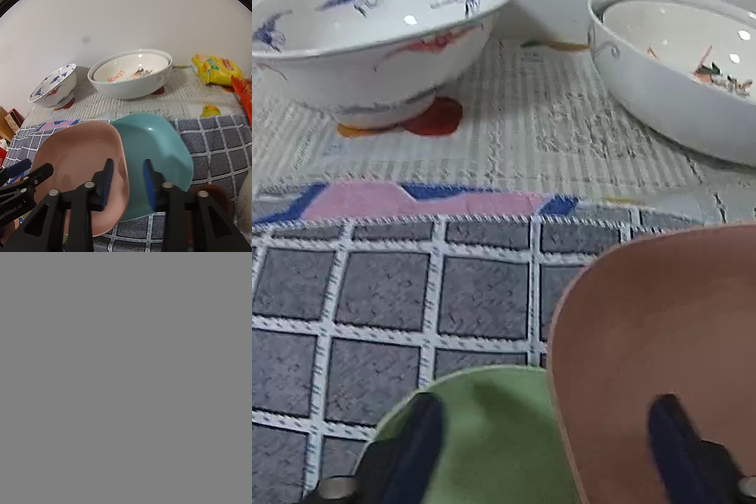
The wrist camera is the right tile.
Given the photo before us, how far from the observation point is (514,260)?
0.187 meters

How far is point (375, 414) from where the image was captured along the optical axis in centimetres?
15.3

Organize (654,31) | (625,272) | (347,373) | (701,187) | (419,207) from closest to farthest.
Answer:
(625,272) < (347,373) < (419,207) < (701,187) < (654,31)

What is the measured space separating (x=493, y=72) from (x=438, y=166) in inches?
4.66

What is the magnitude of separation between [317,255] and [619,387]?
13.8 centimetres

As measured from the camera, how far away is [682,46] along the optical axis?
0.313 metres

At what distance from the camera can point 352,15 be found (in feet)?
0.959

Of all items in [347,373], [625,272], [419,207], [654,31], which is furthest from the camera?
[654,31]

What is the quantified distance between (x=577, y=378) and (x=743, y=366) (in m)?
0.066

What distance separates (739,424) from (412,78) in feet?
0.707

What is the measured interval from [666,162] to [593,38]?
0.296 feet

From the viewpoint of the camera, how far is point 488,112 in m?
0.277

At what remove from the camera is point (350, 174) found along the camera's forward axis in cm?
23.5

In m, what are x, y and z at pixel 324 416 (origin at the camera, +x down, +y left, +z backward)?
(0.061, 0.071, -0.150)

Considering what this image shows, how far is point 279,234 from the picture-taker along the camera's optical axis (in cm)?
18.9

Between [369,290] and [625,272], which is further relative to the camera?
[369,290]

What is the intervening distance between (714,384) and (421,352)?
110mm

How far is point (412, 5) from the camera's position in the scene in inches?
11.72

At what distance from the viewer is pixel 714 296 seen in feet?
0.476

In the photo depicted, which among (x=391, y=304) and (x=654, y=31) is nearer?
(x=391, y=304)

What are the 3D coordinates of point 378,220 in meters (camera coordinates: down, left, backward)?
(-0.015, 0.057, -0.193)

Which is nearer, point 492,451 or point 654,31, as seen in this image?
point 492,451

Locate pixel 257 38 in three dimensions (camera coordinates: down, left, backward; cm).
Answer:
(-14.0, 16.0, -22.4)
